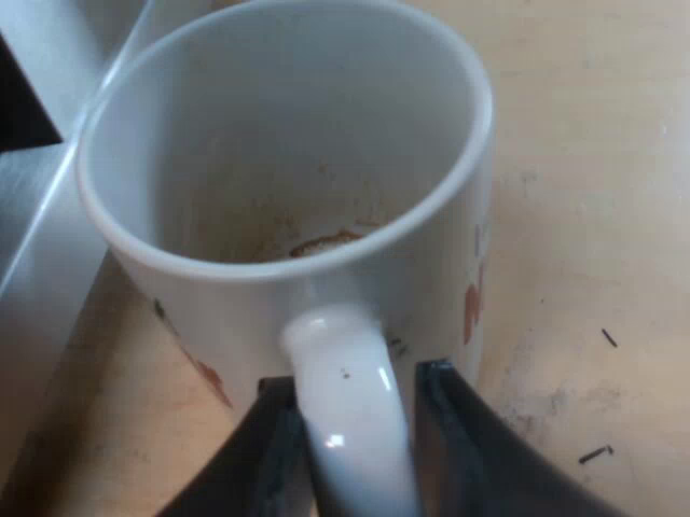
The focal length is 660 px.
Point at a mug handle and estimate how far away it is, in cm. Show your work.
Position in the image: (348, 397)
Opposite edges: (306, 425), (401, 404)
Size in the image = sqrt((401 - 306)**2 + (425 - 404)**2) = 97 px
True size ~ 1.5 cm
Depth = focal length * true size / size in the image = 660 * 1.5 / 97 = 10.2 cm
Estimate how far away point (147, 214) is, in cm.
15.0
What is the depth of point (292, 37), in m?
0.159
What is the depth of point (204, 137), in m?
0.165
